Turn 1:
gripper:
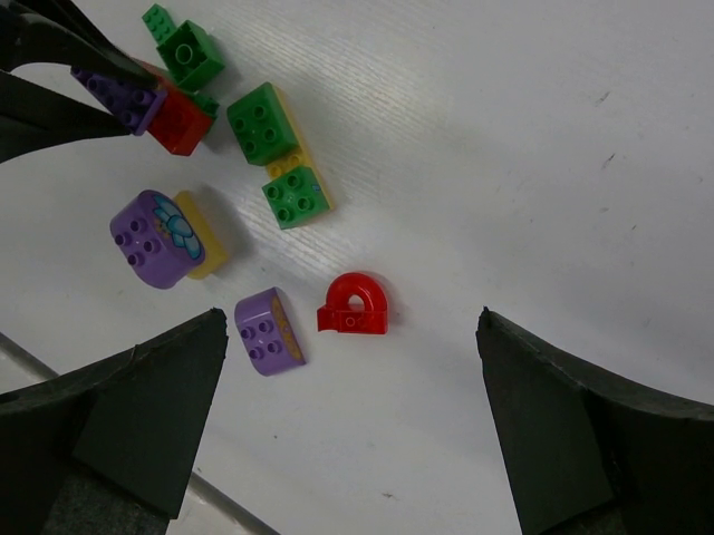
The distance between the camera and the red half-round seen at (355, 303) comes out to 31.2 cm.
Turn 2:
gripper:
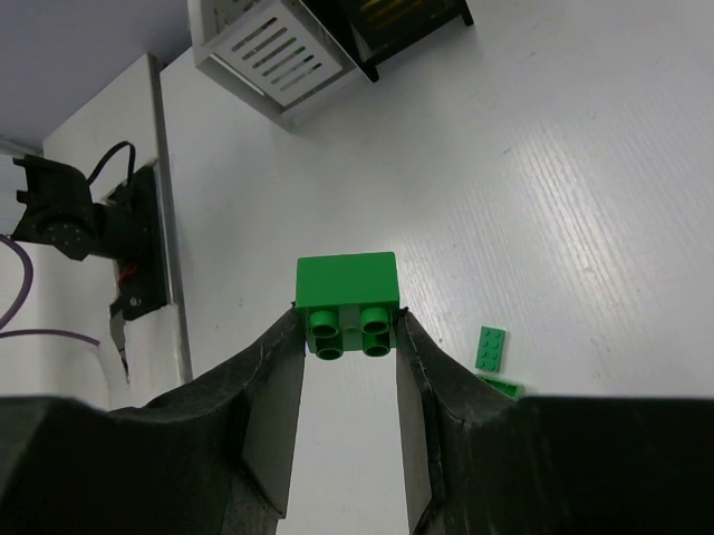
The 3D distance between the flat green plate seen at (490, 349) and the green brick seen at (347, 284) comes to 22.0 cm.
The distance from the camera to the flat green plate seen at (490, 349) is 32.4 cm.
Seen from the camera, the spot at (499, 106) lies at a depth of 36.8 cm.
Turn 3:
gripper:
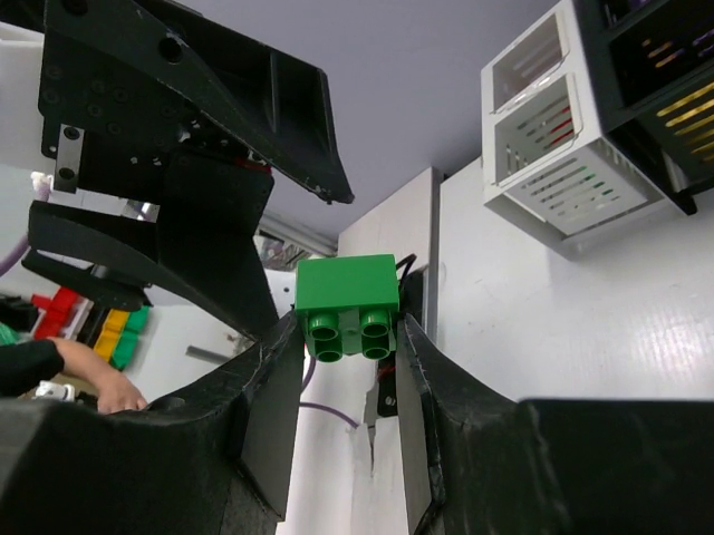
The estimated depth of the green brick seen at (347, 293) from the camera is 13.4 cm.
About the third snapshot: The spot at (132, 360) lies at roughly 217.2 cm from the camera.
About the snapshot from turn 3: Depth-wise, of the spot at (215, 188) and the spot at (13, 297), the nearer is the spot at (215, 188).
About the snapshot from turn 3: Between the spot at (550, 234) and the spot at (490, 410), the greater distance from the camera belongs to the spot at (550, 234).
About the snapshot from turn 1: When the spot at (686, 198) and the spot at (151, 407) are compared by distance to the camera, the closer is the spot at (151, 407).
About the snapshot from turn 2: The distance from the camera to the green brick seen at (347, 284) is 13.6 cm.
